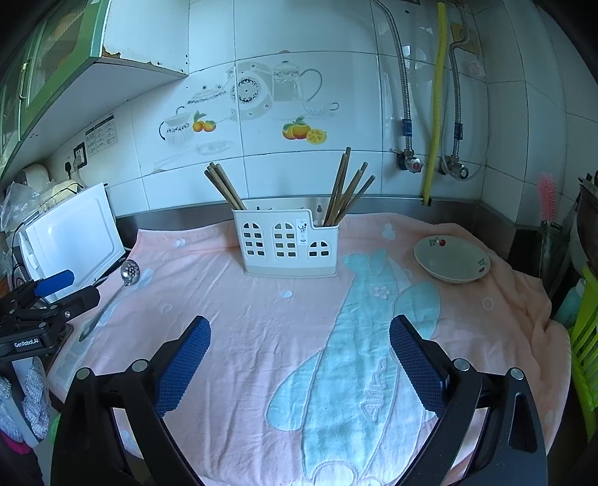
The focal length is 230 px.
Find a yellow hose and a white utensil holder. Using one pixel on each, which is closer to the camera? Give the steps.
Yellow hose: at (437, 85), depth ≈ 31.9 cm
White utensil holder: at (281, 242), depth ≈ 41.8 cm
Depths: 31.9 < 41.8
Closer to the camera: yellow hose
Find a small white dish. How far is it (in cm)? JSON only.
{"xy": [449, 258], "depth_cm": 44.6}
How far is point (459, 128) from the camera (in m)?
0.372
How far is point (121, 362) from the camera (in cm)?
26.3
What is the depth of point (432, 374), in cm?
6.5
